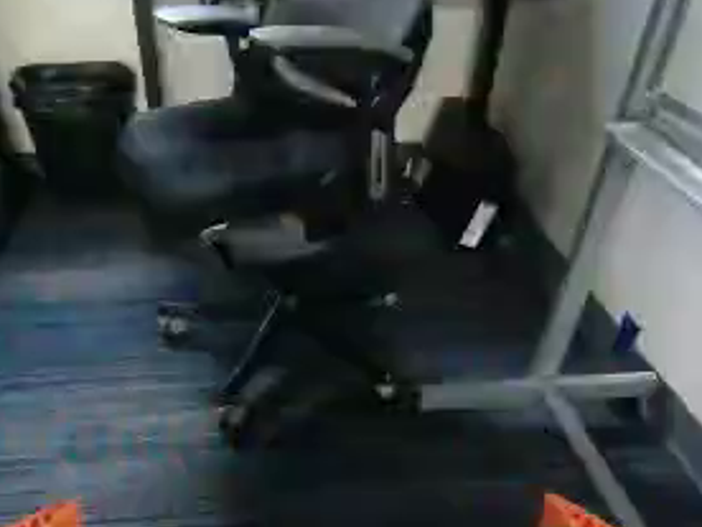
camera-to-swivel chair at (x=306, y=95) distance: 4.7 ft
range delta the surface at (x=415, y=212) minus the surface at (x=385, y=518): 3.7 ft
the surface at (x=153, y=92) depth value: 7.1 ft
